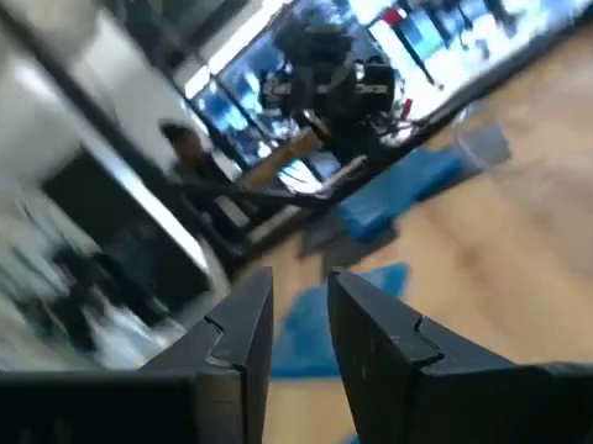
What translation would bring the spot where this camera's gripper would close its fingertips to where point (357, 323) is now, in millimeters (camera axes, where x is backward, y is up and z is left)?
(27, -2, -9)

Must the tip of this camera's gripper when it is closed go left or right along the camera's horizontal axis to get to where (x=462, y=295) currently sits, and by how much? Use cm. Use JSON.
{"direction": "right", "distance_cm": 14.4}

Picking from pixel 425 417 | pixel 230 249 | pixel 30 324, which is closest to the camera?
pixel 425 417

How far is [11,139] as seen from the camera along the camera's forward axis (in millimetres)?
3141

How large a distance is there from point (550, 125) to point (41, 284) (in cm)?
332.5

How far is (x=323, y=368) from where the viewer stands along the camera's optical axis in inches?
16.32

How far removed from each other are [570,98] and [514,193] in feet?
0.588

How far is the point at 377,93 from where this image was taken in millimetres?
560

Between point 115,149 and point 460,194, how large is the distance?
0.605 meters

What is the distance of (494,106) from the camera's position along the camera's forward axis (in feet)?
2.123

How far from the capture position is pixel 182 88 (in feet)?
11.501

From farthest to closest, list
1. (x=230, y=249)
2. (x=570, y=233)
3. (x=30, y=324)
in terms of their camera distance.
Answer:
1. (x=30, y=324)
2. (x=230, y=249)
3. (x=570, y=233)

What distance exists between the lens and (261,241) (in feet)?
2.742

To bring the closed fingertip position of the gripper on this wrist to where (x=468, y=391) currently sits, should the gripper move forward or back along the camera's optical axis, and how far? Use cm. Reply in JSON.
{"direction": "back", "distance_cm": 6.1}

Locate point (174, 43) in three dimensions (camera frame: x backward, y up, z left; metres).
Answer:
(-3.474, 1.575, 1.076)

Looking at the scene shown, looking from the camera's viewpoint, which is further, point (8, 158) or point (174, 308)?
point (8, 158)

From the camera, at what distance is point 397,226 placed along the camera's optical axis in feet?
1.801

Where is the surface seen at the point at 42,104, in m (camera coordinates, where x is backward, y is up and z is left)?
(-3.180, 0.978, 2.103)

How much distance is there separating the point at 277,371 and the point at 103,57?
364.9 centimetres

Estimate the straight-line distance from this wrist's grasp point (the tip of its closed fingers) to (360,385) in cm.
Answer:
3.2

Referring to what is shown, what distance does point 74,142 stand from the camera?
129.83 inches

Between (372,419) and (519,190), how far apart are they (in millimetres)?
425

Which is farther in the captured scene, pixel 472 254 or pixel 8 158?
pixel 8 158

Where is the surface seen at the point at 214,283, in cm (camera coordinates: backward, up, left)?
(-77.3, -11.9, 16.0)

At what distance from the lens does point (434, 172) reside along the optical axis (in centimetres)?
57.7

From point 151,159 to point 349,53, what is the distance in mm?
423

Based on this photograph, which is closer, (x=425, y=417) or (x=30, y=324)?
(x=425, y=417)
